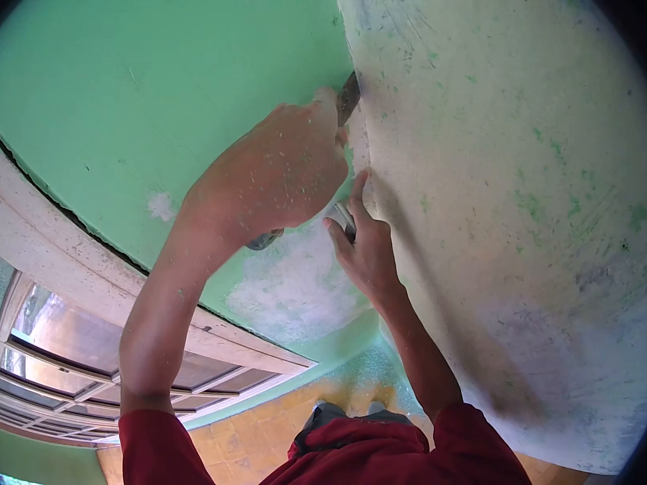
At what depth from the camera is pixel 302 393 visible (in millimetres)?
1313

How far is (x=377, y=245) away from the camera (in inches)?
11.81

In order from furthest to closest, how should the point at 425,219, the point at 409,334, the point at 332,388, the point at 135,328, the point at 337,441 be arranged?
the point at 332,388 > the point at 337,441 > the point at 409,334 > the point at 425,219 > the point at 135,328

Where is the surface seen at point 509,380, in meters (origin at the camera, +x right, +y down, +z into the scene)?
(0.245, 0.170, 0.214)

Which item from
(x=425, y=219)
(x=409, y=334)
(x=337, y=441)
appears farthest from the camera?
(x=337, y=441)

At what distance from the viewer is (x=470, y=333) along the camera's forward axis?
28.5 centimetres

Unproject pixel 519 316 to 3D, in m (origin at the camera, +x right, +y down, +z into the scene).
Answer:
(0.188, 0.066, 0.173)

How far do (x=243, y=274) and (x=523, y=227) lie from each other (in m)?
0.347

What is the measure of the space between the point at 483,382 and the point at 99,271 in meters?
0.567

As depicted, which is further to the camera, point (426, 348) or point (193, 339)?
point (193, 339)

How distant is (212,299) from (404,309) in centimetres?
28.8

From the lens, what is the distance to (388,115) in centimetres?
21.8

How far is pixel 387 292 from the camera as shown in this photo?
0.305 meters

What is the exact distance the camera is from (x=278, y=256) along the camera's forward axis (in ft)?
1.201

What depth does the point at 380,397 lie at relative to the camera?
1233mm

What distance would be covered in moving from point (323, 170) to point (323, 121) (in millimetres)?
35

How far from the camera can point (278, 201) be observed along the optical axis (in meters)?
0.118

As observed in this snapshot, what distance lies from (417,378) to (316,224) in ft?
0.927

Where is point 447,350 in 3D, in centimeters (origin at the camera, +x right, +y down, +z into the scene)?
(23.4, 19.5, 38.7)

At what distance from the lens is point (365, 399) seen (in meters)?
1.243

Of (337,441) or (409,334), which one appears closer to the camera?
(409,334)

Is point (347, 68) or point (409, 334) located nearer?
point (347, 68)

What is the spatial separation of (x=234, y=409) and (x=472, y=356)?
151.5cm
